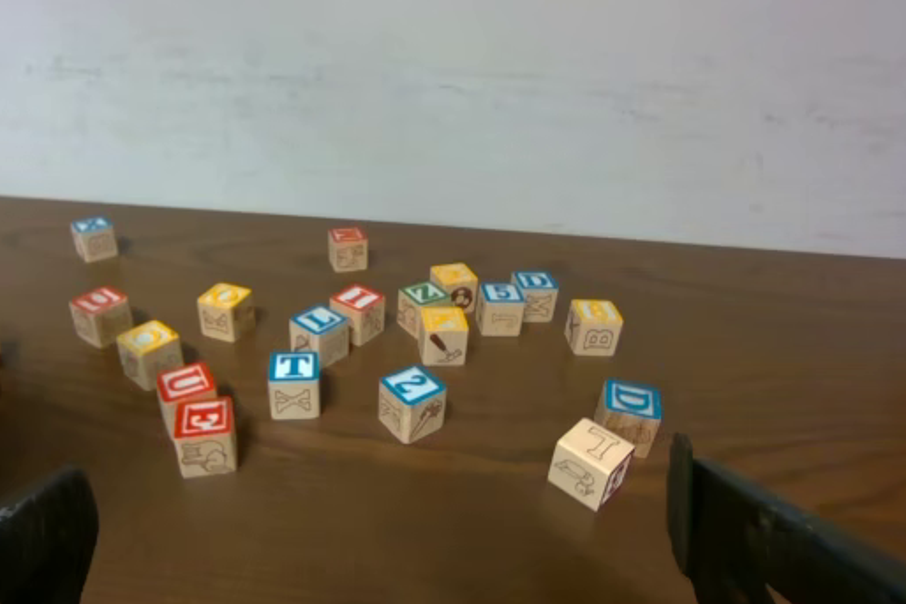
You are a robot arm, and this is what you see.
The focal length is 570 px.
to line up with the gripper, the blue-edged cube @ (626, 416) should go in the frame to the left.
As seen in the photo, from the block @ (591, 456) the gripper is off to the left.
